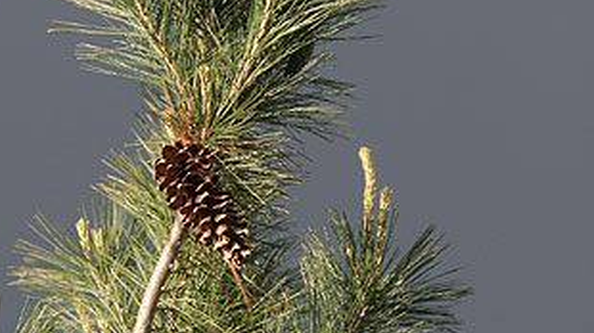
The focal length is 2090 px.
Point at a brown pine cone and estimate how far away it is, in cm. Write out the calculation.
Location: (202, 199)
Endpoints: (167, 144), (242, 263)
Span in pixels = √((242 − 167)² + (263 − 144)²) = 141 px
True span ≈ 10.6 cm
Depth = focal length × true span ÷ span in pixels = 2090 × 10.6 ÷ 141 = 157.1 cm
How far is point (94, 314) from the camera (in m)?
1.70
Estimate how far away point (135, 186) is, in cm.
169.1
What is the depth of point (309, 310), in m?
1.69
